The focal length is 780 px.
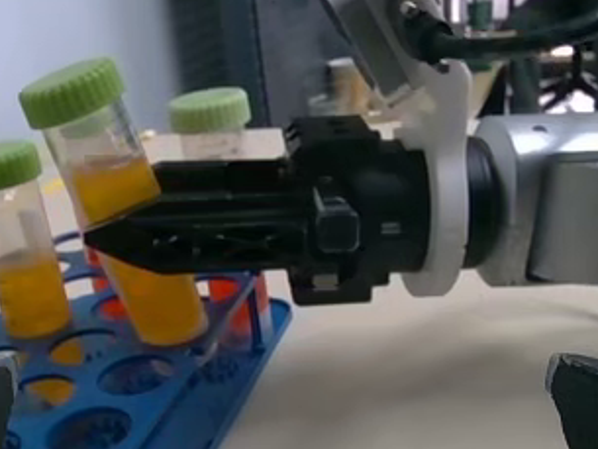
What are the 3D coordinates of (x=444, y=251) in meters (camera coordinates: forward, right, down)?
(0.278, 0.050, 0.010)

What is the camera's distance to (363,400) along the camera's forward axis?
320mm

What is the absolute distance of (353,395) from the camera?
32.6 cm

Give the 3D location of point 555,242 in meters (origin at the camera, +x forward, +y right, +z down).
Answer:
(0.284, 0.089, 0.007)

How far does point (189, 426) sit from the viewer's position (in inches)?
11.29

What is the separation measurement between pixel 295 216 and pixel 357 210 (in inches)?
0.85

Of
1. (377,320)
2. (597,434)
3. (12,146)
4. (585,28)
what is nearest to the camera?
(597,434)

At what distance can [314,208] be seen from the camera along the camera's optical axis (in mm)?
266

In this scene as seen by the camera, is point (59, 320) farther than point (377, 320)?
No

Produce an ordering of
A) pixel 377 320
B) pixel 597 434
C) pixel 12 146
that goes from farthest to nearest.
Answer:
pixel 377 320
pixel 12 146
pixel 597 434

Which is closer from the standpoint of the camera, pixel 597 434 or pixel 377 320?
pixel 597 434

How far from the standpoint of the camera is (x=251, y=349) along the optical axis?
35.5 centimetres

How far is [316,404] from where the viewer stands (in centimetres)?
32.2

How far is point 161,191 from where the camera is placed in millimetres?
279

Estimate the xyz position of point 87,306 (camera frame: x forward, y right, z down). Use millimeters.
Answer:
(330, -92, 36)

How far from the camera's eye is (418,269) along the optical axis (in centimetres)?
29.1

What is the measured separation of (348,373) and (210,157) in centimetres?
11.2

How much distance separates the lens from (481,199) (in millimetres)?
282

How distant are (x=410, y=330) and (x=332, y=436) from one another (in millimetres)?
87

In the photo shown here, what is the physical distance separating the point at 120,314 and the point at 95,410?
0.077m

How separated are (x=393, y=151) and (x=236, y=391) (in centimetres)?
12.1

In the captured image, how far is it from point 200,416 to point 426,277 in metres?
0.101

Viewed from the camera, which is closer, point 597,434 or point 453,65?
point 597,434
